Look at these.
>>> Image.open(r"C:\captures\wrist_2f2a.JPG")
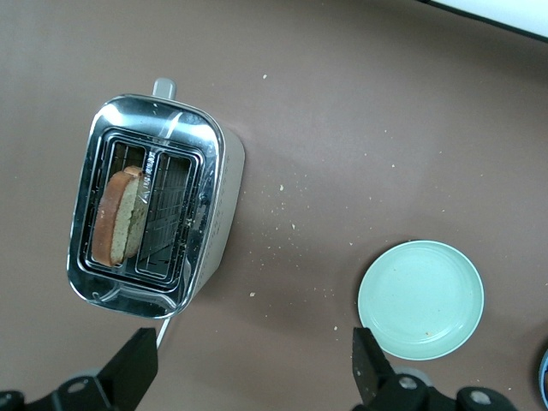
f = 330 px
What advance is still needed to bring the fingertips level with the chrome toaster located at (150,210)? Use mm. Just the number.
216

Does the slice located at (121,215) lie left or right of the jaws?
left

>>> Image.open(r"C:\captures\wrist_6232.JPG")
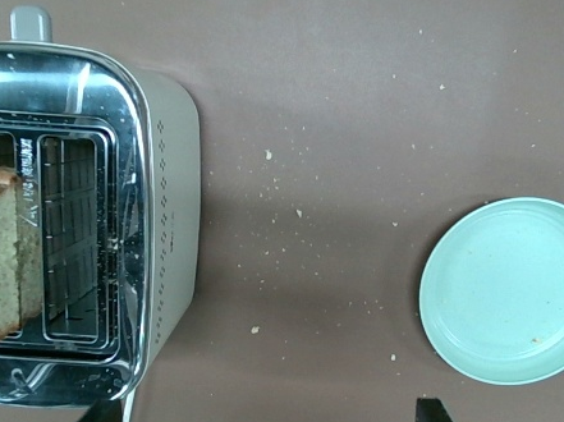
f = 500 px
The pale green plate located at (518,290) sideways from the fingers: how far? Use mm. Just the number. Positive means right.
+236

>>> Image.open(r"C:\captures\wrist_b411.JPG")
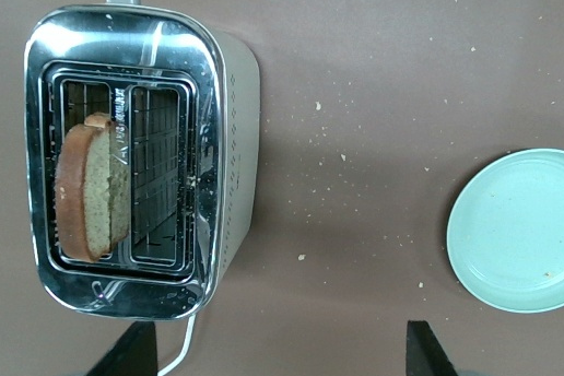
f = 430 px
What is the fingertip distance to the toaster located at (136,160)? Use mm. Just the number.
219

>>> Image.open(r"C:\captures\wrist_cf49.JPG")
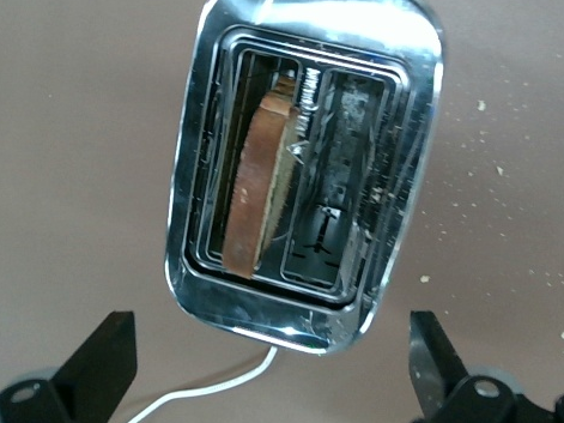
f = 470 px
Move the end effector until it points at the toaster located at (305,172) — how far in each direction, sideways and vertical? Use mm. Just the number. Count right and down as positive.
+12, -34

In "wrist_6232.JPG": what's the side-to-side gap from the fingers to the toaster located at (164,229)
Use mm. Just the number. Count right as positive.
-90

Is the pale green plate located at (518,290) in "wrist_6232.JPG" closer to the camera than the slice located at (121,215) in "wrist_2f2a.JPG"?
nope

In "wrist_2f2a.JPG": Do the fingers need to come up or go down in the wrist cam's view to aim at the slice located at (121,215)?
up

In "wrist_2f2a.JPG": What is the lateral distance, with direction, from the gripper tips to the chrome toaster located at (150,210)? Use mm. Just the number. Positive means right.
-134

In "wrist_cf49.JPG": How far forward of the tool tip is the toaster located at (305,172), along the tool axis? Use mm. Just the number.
136

